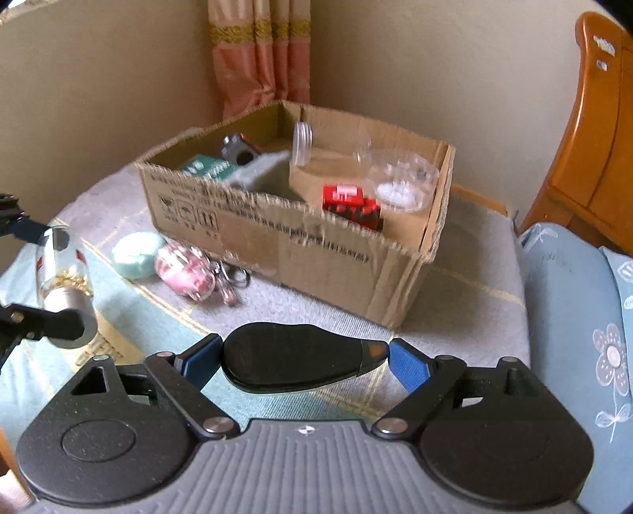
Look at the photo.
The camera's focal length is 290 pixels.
Which is the closer of the two, the point at column 153, row 264 or the point at column 375, row 407?
Options: the point at column 153, row 264 | the point at column 375, row 407
Answer: the point at column 375, row 407
Which is the closer of the two, the bottle seen at column 59, row 273 or the point at column 277, row 426?
Options: the point at column 277, row 426 | the bottle seen at column 59, row 273
Answer: the point at column 277, row 426
Which is the closer of the two, the point at column 499, row 430 or the black oval case seen at column 293, row 364?
Options: the black oval case seen at column 293, row 364 | the point at column 499, row 430
Answer: the point at column 499, row 430
Which is the closer of the two, the point at column 453, row 77 or the point at column 401, row 367?
Options: the point at column 401, row 367 | the point at column 453, row 77
Answer: the point at column 401, row 367
Could you estimate how far the point at column 98, row 332 is from the camera?
Options: 10 centimeters | 20 centimeters | 77 centimeters | 39 centimeters
Answer: 20 centimeters
Q: distance between the bottle seen at column 59, row 273 and the black oval case seen at column 293, row 364?
Options: 25 centimeters | 16 centimeters
Answer: 16 centimeters
